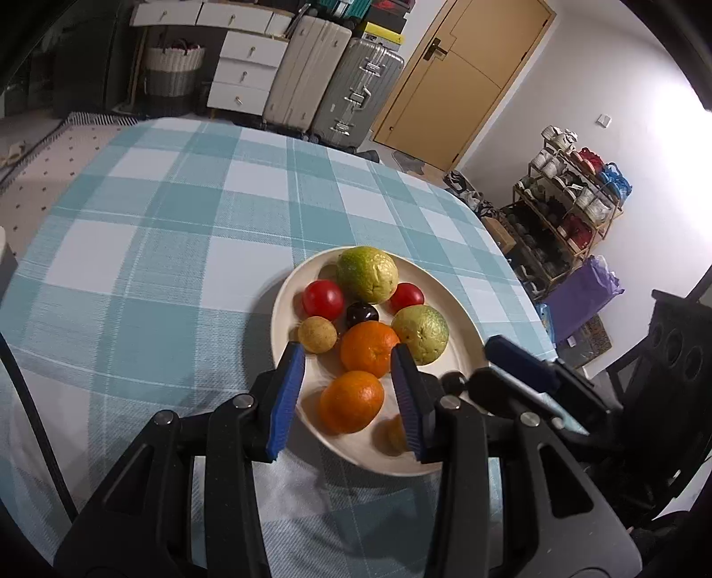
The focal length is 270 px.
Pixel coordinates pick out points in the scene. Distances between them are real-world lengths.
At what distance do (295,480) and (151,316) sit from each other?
0.518 ft

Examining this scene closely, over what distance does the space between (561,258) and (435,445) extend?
78.64 inches

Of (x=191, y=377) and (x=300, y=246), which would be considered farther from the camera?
(x=300, y=246)

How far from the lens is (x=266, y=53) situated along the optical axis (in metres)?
1.18

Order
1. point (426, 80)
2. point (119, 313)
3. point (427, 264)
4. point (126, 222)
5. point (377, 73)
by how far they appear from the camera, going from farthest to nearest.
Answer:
point (426, 80) > point (377, 73) > point (427, 264) > point (126, 222) > point (119, 313)

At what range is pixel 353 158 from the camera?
505 millimetres

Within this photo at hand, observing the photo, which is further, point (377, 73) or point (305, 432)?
point (377, 73)

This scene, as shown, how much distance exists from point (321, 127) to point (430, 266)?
5.658 ft

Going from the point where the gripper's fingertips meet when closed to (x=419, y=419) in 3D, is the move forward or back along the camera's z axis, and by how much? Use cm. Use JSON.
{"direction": "back", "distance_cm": 5.7}

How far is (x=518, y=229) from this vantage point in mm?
1690

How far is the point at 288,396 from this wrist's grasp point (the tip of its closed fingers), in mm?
47

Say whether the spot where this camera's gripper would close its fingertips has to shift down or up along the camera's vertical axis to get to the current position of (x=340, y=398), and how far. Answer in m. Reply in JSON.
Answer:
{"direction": "down", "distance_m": 0.038}

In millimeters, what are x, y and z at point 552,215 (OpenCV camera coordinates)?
(1399, -440, 1475)

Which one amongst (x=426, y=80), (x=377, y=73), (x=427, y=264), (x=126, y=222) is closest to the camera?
(x=126, y=222)

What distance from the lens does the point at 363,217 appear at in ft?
1.24

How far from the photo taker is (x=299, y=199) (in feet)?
1.12

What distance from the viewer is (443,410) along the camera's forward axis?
7.4 cm

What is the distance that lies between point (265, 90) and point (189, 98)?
0.55 m

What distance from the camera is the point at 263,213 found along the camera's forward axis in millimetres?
294

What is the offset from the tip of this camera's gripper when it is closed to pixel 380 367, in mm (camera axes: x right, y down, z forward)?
(22, 29, 60)

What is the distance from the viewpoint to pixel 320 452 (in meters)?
0.16

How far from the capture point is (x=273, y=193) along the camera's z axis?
32.7 centimetres

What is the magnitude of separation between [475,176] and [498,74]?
1.33m

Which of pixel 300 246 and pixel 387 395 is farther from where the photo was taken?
pixel 300 246

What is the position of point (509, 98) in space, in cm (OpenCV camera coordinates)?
(191.0, -216.1, 233.1)

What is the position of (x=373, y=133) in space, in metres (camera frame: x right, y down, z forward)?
(0.240, -1.507, 2.547)

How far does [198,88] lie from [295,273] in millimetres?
1957
